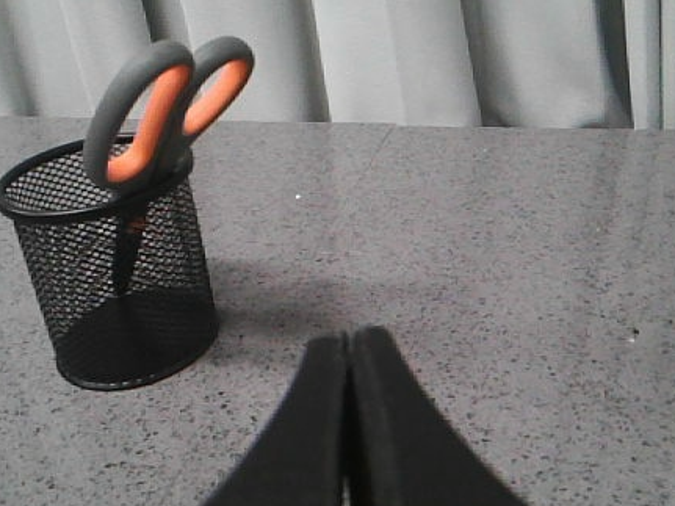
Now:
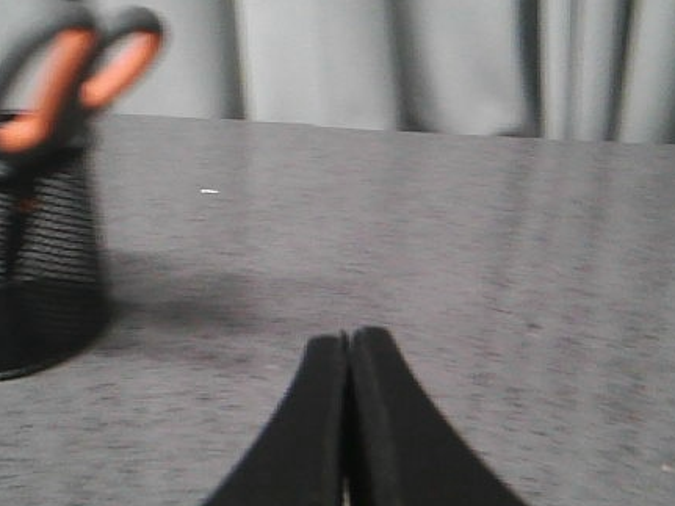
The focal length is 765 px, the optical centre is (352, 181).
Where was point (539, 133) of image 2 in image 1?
[627, 123]
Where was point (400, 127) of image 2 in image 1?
[480, 123]
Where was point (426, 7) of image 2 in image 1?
[505, 1]
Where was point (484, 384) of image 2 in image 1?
[587, 392]
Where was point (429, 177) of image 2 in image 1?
[516, 176]
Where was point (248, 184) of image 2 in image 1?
[335, 188]
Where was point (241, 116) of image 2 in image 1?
[323, 118]
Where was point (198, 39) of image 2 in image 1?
[278, 45]
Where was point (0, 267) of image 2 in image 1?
[114, 285]
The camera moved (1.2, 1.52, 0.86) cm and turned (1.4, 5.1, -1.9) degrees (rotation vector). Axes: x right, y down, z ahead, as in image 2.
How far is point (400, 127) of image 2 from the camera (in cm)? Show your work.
Match in image 1: (480, 123)
Lens distortion: small
Without the rotation = (480, 123) rotated by (-1.4, -5.1, 1.9) degrees = (412, 145)
Shift in y = 145 - 127 = 18 px
Pixels from centre = 145 - 181 = -36 px
Depth = (focal length * move down - pixels from centre * move ahead) / shift = (765 * 1.52 - (-36) * 0.86) / 18 = (1162.8 - (-30.96)) / 18 = 1193.76 / 18 = 66.3 cm
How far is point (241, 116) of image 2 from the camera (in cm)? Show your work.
Match in image 1: (323, 118)
Lens distortion: small
Without the rotation = (323, 118) rotated by (-1.4, -5.1, 1.9) degrees = (256, 134)
Shift in y = 134 - 116 = 18 px
Pixels from centre = 134 - 181 = -47 px
Depth = (focal length * move down - pixels from centre * move ahead) / shift = (765 * 1.52 - (-47) * 0.86) / 18 = (1162.8 - (-40.42)) / 18 = 1203.22 / 18 = 66.8 cm
